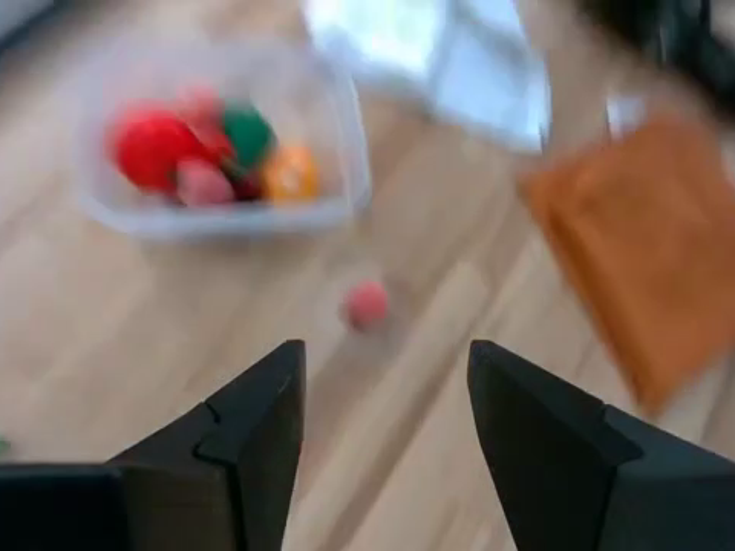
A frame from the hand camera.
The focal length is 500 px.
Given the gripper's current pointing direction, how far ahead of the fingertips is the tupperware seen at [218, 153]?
9.9 inches forward.
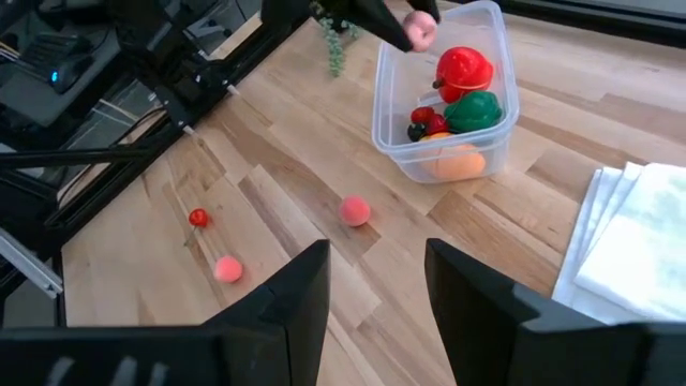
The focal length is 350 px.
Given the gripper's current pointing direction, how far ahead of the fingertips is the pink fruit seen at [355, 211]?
9.4 inches forward.
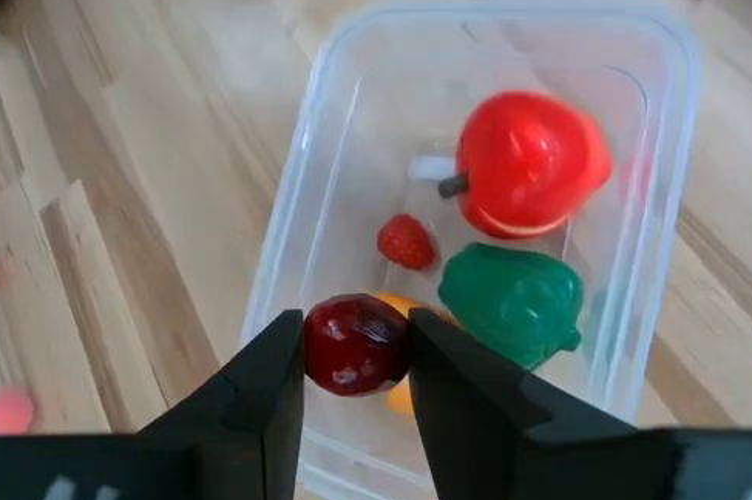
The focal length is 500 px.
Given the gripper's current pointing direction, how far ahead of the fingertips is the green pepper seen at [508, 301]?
2.9 inches forward.
